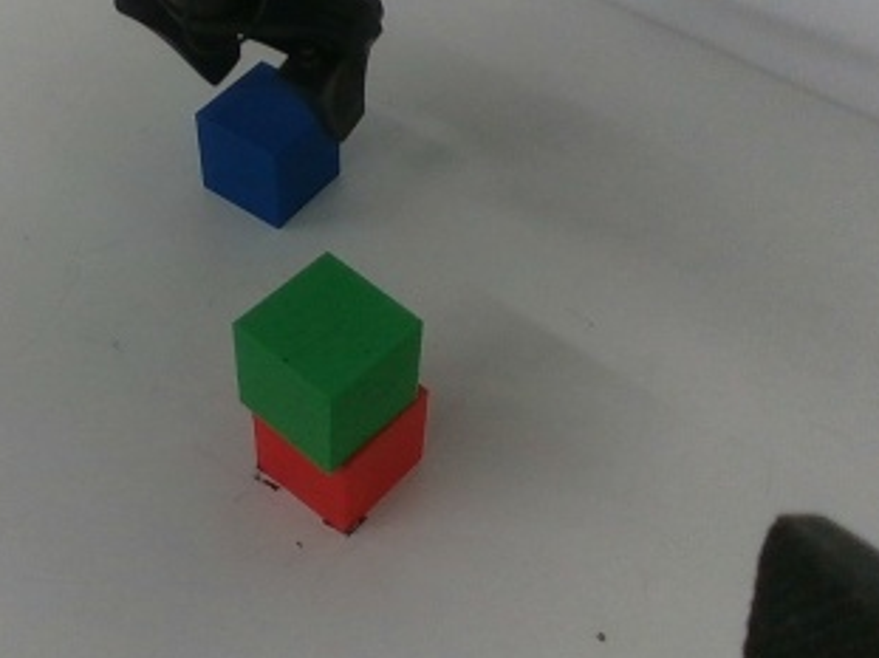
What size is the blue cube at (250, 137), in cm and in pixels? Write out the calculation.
Real size ≈ 6.4 cm
Endpoints: (215, 98), (306, 198)
Apparent size = sqrt((306 - 215)^2 + (198 - 98)^2) = 135 px
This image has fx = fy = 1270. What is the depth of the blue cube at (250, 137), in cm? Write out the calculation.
Depth = focal length * real size / apparent size = 1270 * 6.4 / 135 = 60.2 cm
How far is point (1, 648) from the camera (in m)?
0.465
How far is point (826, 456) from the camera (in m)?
0.511
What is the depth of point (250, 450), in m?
0.520
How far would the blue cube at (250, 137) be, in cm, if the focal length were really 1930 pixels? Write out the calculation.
Depth = focal length * real size / apparent size = 1930 * 6.4 / 135 = 91.5 cm
